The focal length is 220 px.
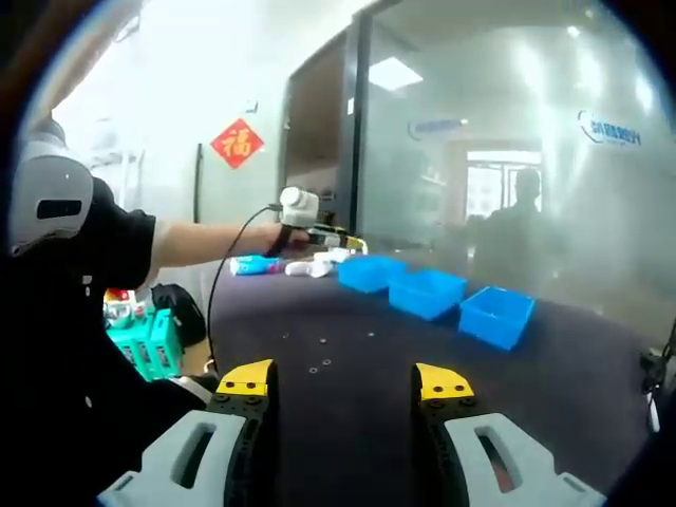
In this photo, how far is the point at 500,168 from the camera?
1.667 feet

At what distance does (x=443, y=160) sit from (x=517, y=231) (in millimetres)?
344

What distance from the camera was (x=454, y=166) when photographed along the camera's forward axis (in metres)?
0.63

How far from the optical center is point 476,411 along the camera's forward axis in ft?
0.19

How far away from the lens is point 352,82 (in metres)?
0.90

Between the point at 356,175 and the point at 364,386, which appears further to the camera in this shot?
the point at 356,175

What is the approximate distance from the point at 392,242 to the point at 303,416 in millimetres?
809

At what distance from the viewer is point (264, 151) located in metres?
1.59

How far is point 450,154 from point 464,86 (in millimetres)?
271

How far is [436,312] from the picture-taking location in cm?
38.7

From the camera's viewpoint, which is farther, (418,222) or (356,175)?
(356,175)

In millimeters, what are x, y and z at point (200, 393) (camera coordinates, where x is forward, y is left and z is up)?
(296, 280, -250)

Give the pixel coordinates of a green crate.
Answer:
(148, 343)

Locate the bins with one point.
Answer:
(428, 292)

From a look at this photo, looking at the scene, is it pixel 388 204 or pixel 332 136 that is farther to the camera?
pixel 332 136

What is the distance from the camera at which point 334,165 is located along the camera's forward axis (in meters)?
1.27

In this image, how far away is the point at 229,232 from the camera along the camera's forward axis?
370 millimetres

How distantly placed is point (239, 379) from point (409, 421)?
178mm

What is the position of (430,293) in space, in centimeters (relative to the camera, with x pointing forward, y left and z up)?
(52.8, -20.2, -8.1)
